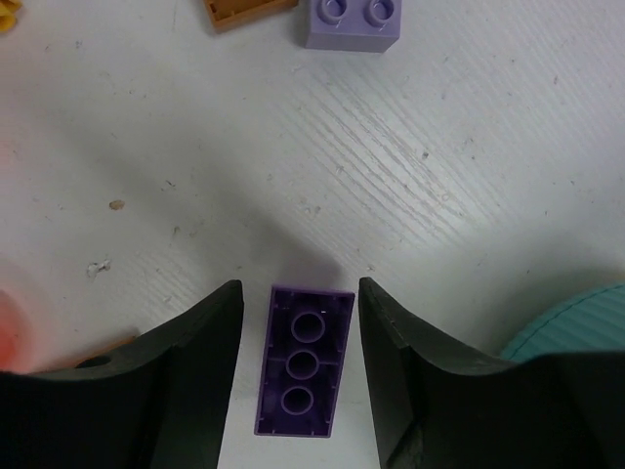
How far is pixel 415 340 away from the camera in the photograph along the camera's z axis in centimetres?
8.5

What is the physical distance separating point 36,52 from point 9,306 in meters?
0.10

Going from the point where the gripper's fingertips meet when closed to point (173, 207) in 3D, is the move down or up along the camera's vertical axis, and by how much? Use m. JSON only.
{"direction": "up", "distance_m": 0.031}

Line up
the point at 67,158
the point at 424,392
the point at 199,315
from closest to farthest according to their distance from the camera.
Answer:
the point at 424,392, the point at 199,315, the point at 67,158

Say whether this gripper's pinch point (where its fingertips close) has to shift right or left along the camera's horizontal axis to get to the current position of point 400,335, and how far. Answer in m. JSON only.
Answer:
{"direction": "right", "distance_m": 0.025}

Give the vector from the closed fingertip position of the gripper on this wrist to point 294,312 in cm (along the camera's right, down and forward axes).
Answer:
(-0.3, 1.0, 0.0)

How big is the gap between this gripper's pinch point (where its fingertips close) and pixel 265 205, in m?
0.04

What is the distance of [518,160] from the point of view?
167mm

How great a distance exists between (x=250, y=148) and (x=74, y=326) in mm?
104

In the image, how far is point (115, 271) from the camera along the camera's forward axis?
0.16 metres

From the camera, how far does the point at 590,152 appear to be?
0.17 metres

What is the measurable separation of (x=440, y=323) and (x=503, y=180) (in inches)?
2.77

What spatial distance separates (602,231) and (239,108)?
0.569ft

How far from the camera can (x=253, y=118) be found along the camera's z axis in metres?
0.15

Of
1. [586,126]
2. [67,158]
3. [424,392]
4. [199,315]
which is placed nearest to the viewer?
[424,392]

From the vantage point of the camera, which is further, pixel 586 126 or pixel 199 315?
pixel 586 126

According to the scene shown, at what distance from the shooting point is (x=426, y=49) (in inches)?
6.00

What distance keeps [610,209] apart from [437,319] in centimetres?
9.5

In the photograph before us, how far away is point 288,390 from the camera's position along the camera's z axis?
0.15m

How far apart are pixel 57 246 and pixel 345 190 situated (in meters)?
0.12

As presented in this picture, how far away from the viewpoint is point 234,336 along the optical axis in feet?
0.43

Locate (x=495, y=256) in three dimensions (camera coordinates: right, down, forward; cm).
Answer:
(8.3, 0.9, 17.6)

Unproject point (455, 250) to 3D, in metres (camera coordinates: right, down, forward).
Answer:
(0.063, 0.006, 0.172)

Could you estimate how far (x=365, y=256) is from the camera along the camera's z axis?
16.8 centimetres

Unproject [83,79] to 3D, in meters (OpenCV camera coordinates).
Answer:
(-0.085, -0.058, 0.140)

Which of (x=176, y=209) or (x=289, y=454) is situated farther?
(x=289, y=454)
